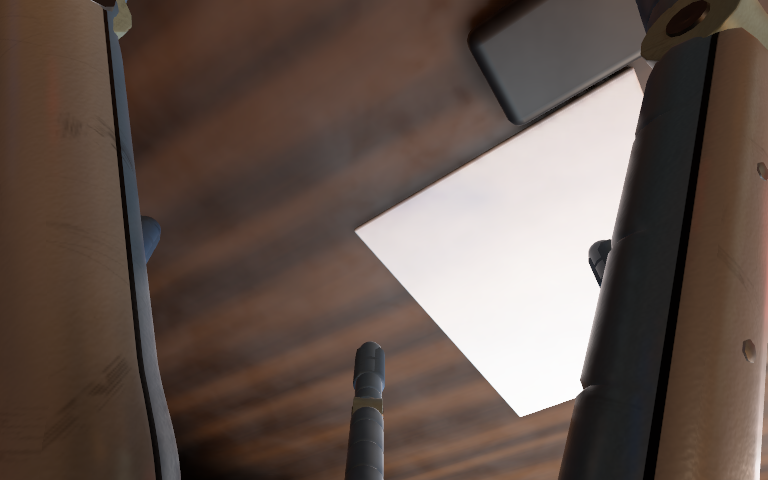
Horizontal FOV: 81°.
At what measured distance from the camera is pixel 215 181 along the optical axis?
0.811ft

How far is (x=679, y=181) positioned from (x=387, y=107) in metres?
0.184

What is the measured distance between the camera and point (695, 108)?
5.4 cm

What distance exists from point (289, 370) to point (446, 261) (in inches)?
6.02

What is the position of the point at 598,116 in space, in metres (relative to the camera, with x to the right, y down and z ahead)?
(0.103, -0.059, 0.218)

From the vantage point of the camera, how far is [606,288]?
0.050 metres

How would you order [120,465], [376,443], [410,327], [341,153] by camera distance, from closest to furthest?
[120,465], [376,443], [341,153], [410,327]

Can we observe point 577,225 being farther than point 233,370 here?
No

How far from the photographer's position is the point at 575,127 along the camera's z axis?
0.728 feet

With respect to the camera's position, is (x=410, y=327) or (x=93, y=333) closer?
(x=93, y=333)

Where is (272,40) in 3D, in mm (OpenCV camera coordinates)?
(-50, -90, 204)

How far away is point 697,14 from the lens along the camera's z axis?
0.062m

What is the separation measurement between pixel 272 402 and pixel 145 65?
0.261 meters

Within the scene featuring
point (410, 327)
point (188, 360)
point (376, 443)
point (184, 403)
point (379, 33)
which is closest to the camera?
point (376, 443)

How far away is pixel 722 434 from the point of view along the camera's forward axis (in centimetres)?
3.8

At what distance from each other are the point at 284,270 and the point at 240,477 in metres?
0.268

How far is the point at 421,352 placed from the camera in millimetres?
325

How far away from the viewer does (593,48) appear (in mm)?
189

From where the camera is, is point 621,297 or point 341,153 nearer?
point 621,297

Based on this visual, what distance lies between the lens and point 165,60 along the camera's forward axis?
0.210 m

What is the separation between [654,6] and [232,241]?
9.50 inches

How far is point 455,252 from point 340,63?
4.85 inches

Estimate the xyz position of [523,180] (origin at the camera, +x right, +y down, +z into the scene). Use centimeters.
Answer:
(7.4, -3.1, 23.9)
